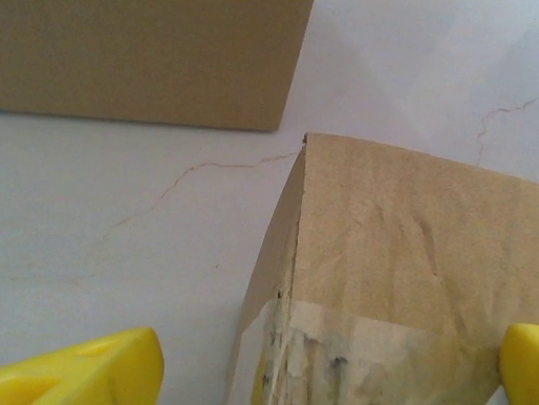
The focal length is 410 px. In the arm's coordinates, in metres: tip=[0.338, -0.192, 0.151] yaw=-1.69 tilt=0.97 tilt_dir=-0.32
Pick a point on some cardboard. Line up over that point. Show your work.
Cardboard: pixel (168, 33)
Going straight down, the gripper lands at: (330, 348)
Offset right in the picture ≈ -0.062 m
Offset up in the picture ≈ 0.144 m
Picture right, in the arm's axes = (cos(yaw), sin(yaw)) = (cos(-1.69), sin(-1.69)) = (-0.119, -0.993)
Picture up, in the arm's axes = (-sin(yaw), cos(yaw)) = (0.993, -0.119)
Move = offset right × picture right + offset up × picture up = -0.062 × (-0.119, -0.993) + 0.144 × (0.993, -0.119) = (0.150, 0.044) m
New position = tip + move = (0.338, -0.192) + (0.150, 0.044) = (0.488, -0.148) m
Distance to move = √(0.150² + 0.044²) = 0.156 m
Lined up already (within 0.02 m)? 0.156 ≥ 0.02, so no
